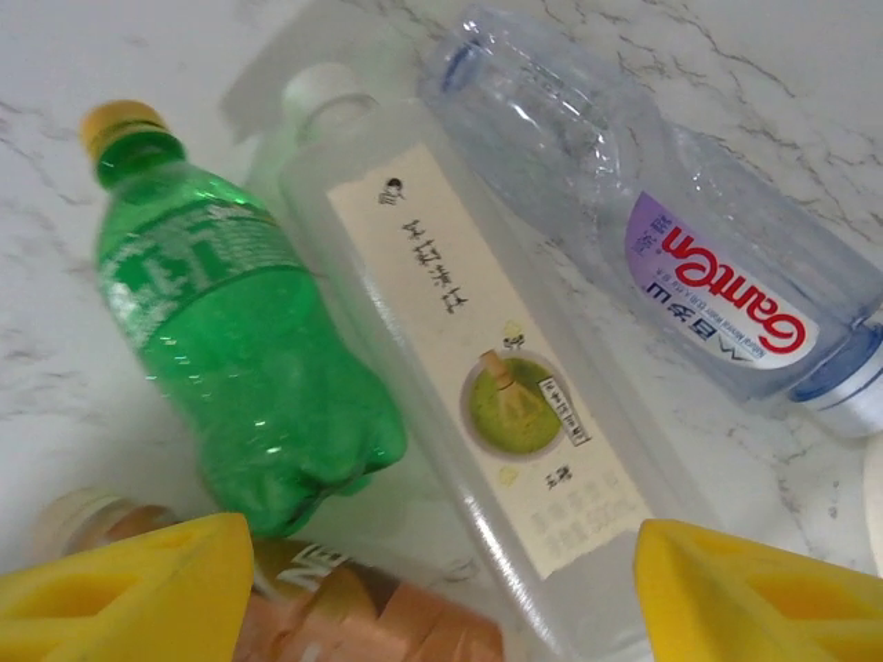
Q1. If someone meant to list the white bottle @ column 516, row 417 and the green bottle @ column 213, row 299 from left to right but mistakenly went right to left, which would they name first, the green bottle @ column 213, row 299 or the white bottle @ column 516, row 417?
A1. the white bottle

Q2. Would pushing the white bottle @ column 516, row 417 away from the green bottle @ column 213, row 299 send it rightward in this image?
A2. yes

